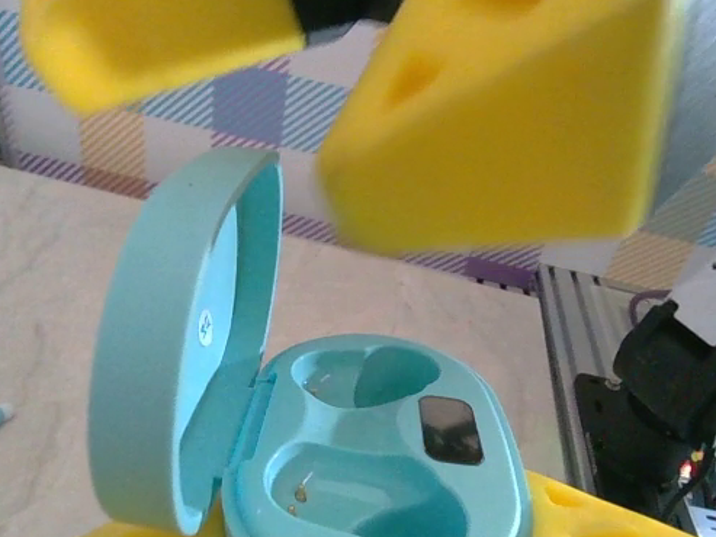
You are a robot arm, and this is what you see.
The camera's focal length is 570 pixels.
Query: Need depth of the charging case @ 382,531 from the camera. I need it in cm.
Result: 7
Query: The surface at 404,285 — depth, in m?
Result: 0.64
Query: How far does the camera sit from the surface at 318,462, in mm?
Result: 73
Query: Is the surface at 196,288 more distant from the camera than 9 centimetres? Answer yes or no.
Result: No
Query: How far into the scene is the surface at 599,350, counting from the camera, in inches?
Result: 23
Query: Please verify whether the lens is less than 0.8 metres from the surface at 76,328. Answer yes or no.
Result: Yes
